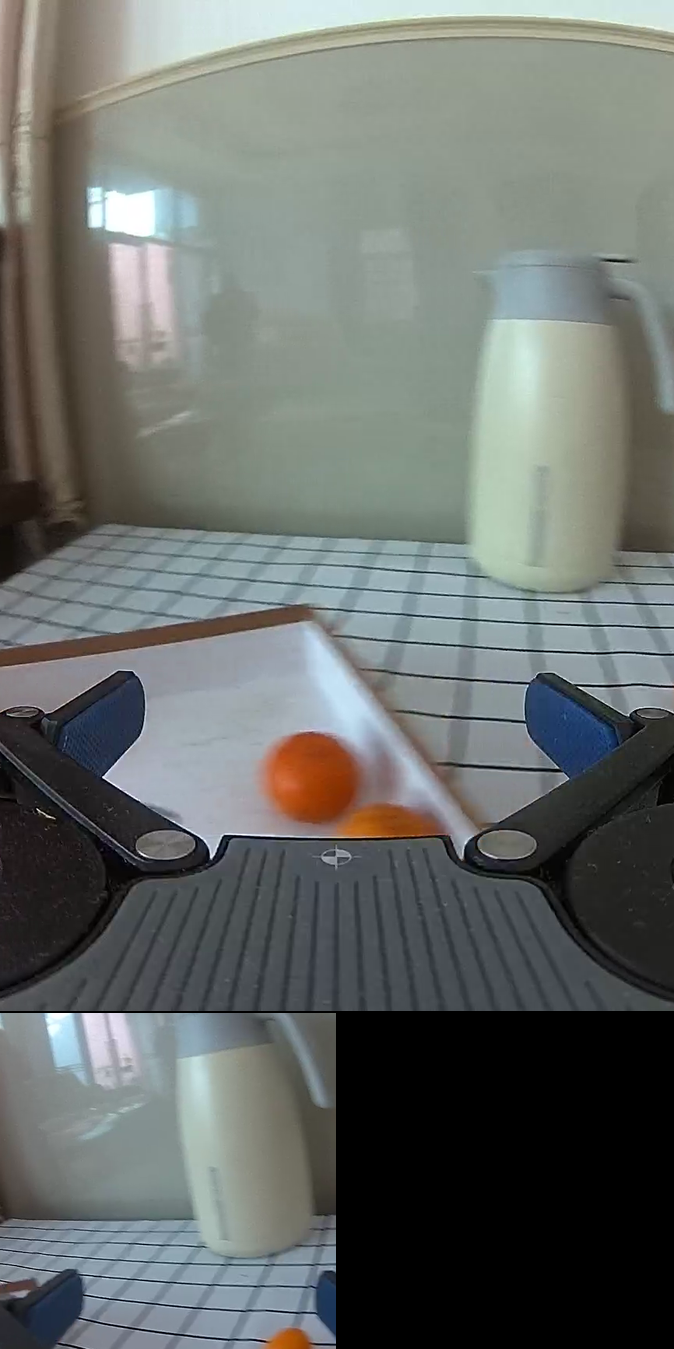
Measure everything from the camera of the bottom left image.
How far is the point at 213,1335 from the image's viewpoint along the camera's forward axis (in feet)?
1.088

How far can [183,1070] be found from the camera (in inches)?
16.93

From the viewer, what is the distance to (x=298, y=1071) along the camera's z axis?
47.2 cm

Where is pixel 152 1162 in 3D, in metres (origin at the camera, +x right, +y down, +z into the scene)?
(-0.023, -0.027, 0.630)

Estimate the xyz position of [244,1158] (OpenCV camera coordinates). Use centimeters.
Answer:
(7.4, -2.2, 41.2)

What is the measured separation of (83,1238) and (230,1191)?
269mm

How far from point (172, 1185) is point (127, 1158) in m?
0.083

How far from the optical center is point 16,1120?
0.738m

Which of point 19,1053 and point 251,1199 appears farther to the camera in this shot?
point 19,1053

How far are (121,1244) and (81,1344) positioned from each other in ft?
0.694

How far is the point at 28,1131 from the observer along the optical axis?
73.3 centimetres

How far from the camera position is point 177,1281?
43.2 cm

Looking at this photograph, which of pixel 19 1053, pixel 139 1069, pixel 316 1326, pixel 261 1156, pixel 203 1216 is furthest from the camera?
pixel 19 1053

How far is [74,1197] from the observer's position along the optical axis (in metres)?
0.724

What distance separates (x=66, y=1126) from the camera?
0.687 metres

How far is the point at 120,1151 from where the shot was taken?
2.134 ft

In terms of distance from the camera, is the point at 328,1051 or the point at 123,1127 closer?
the point at 328,1051

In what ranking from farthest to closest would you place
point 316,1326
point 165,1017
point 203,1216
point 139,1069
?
point 139,1069
point 165,1017
point 203,1216
point 316,1326

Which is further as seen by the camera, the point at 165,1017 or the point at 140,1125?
the point at 140,1125

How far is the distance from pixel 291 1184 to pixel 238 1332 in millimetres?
170

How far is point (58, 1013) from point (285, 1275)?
0.517m

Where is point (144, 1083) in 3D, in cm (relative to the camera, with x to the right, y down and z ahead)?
(-3.5, -13.9, 59.7)

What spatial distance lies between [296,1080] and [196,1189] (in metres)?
0.179
